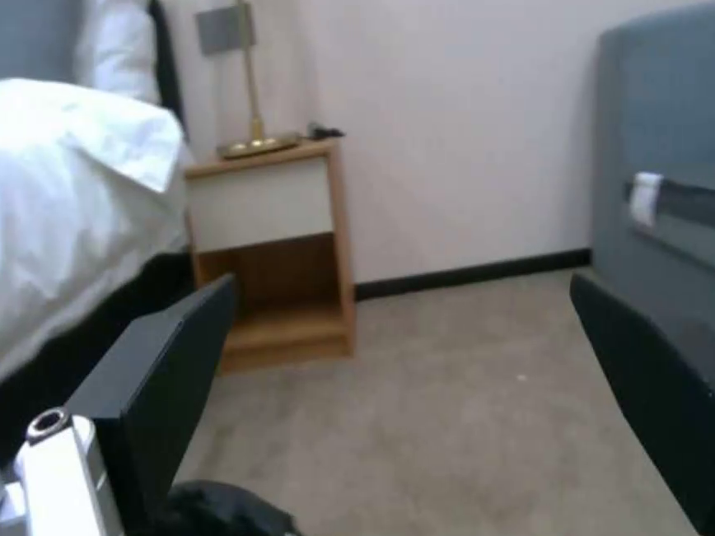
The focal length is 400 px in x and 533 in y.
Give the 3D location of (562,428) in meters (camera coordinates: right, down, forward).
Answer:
(0.406, 0.239, 0.781)

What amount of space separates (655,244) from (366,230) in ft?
2.697

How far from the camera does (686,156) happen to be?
1109 millimetres

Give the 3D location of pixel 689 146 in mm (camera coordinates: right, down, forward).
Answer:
(932, -257, 1105)

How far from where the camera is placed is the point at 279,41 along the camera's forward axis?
1.265 m

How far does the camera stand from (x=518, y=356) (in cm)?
100.2

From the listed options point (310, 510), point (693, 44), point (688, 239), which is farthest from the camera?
point (693, 44)

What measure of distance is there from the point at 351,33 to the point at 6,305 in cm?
102.0

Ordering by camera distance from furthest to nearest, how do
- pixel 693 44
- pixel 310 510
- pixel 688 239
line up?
pixel 693 44 → pixel 688 239 → pixel 310 510

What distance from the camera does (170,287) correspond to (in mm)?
1072

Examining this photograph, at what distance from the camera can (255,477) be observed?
2.623ft

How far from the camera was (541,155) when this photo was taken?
1.312m

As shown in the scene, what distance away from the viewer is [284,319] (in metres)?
1.230

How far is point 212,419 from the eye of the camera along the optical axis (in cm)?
98.4

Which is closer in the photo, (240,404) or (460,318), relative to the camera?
(240,404)

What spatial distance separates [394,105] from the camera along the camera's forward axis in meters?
1.295

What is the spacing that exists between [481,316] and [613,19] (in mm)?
790

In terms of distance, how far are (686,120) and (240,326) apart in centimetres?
135.3

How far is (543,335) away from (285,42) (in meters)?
1.000

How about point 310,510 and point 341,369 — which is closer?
point 310,510

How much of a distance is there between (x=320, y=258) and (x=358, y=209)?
17.8 cm

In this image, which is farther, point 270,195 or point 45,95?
point 270,195

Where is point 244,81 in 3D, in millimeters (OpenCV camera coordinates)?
(-355, -440, 1285)
